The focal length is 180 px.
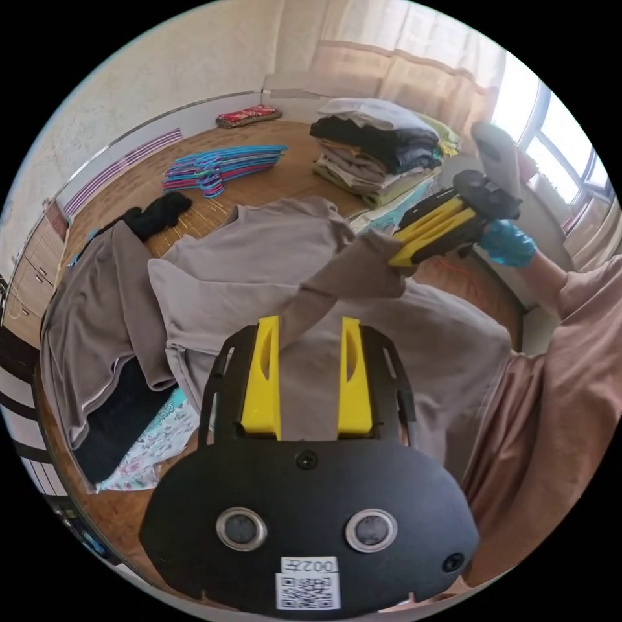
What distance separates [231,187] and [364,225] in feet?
1.500

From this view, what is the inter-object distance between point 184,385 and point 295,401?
6.45 inches

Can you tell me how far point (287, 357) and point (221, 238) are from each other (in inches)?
11.66

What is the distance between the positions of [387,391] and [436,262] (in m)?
1.471

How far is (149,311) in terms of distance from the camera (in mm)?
247

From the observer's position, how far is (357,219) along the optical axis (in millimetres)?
460

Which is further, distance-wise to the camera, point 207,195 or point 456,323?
point 207,195

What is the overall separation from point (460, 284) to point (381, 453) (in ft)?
5.062

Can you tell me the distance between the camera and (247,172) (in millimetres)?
526

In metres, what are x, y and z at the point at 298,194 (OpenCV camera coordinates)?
(-0.047, -0.371, 0.490)

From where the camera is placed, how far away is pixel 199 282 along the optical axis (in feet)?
0.992

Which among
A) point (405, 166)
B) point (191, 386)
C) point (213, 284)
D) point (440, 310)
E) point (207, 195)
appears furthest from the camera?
point (207, 195)

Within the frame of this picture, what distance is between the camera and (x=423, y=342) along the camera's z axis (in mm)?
244

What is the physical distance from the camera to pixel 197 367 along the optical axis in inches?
9.43

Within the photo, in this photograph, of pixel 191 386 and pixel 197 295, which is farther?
pixel 197 295

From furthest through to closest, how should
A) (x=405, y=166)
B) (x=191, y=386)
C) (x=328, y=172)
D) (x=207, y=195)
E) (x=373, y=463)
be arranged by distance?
(x=328, y=172), (x=207, y=195), (x=405, y=166), (x=191, y=386), (x=373, y=463)

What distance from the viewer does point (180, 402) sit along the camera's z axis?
0.856ft

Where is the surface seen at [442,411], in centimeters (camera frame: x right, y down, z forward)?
(17.5, 12.9, 19.0)

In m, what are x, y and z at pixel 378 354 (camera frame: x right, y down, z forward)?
(0.034, 0.020, 0.090)

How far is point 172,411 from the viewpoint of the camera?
0.255 m

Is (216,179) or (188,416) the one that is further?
(216,179)

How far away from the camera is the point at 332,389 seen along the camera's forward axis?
233mm

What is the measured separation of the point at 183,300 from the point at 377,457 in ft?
1.150
